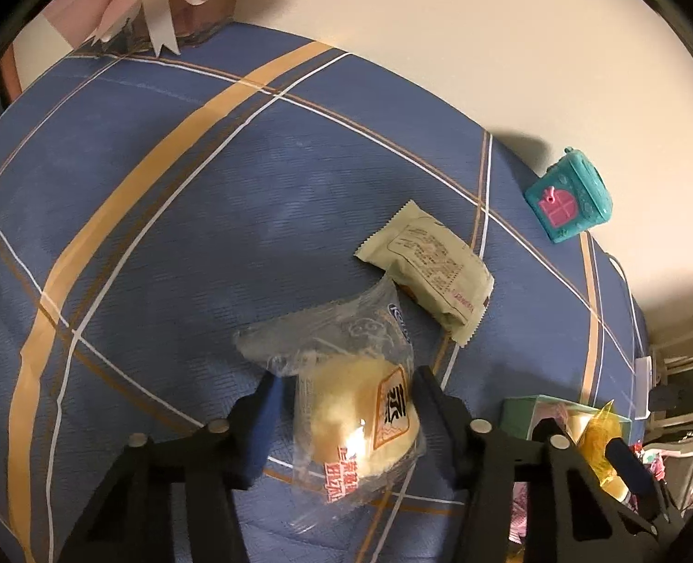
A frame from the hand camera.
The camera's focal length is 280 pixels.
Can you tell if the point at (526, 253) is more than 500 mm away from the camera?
no
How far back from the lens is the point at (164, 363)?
Its depth is about 11.2 cm.
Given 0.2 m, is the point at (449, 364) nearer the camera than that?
yes
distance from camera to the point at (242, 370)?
Roughly 12.5 cm.
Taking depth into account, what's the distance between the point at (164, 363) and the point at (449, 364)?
Close to 16.0 cm.
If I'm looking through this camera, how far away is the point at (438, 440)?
7.7 cm from the camera.
